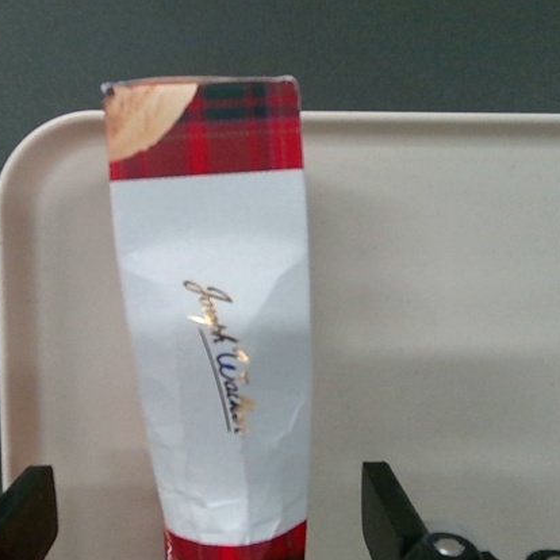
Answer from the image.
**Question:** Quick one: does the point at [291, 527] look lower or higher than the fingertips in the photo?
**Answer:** Lower.

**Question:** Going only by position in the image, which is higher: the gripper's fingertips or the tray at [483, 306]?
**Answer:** The tray at [483, 306].

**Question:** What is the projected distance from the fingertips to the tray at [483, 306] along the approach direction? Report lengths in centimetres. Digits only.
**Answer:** 3.3

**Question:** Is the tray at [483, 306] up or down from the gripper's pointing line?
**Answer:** up

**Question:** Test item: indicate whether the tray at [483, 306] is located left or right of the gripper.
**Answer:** right

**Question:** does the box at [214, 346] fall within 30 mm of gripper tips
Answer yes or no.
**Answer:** No.

